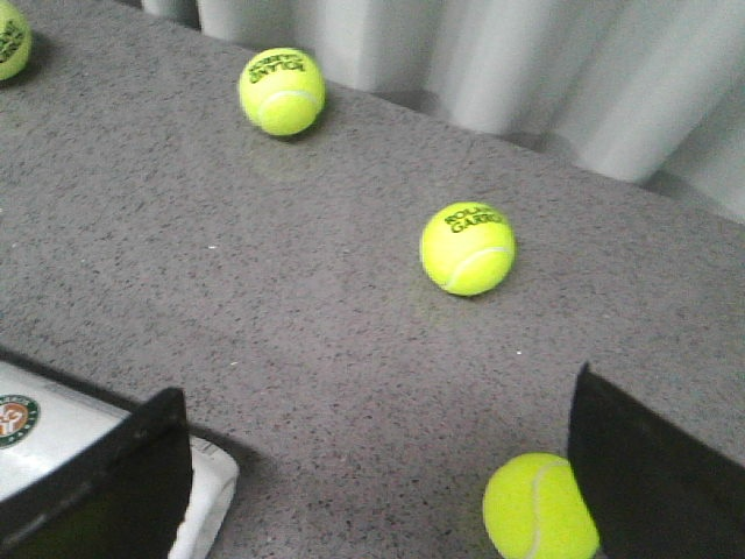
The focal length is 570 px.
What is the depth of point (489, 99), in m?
0.499
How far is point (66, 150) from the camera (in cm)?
47.1
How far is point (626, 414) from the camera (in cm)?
9.5
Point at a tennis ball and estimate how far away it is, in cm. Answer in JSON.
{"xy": [281, 84], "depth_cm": 44.6}
